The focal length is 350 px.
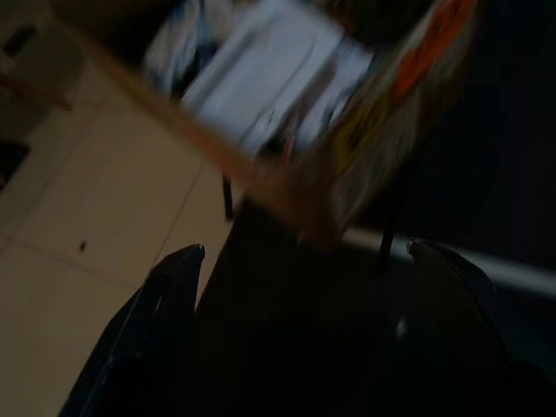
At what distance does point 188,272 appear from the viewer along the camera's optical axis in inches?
3.72

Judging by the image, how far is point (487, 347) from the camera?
0.231 feet

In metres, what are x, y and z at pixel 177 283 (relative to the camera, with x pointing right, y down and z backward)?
(-0.024, 0.019, -0.084)

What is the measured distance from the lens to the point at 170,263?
9.2 cm

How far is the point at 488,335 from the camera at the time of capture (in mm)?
70

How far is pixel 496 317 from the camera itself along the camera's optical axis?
0.230 ft

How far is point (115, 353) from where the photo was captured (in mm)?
65

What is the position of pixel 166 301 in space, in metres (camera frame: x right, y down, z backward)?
(-0.025, 0.021, -0.077)

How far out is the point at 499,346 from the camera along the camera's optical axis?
6.7 centimetres

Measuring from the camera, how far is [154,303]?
7.6 cm

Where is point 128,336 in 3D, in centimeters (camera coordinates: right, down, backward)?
(-2.9, 2.6, -6.8)

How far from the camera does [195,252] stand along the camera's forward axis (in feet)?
0.35
